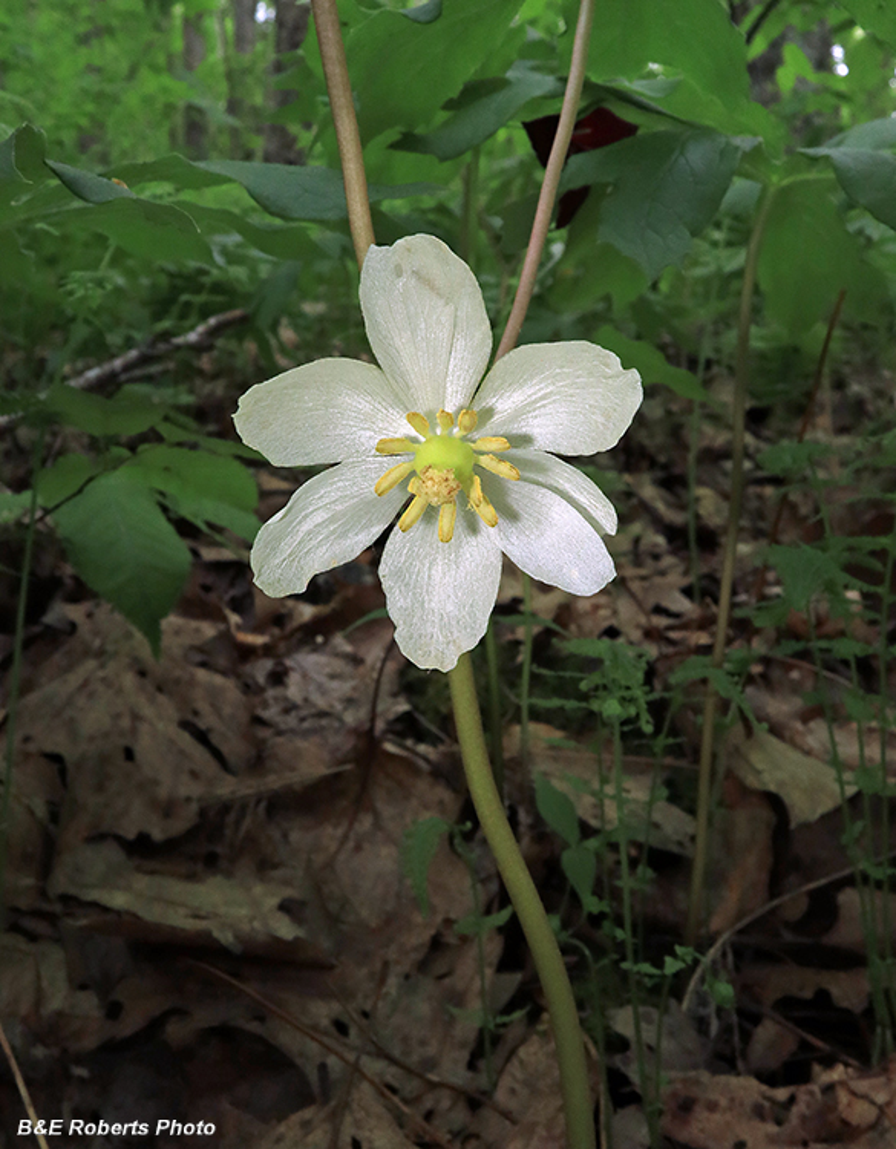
> For this image, is the white petal @ column 426, row 322 less than 30 cm away from the camera? Yes or no?
yes
> For this image, determine the depth of the flower center. Measure in centimetres. Digits only.
13.9
> Range to the spot at column 89, row 929? Measure in centimetres. Digits only.
20.1
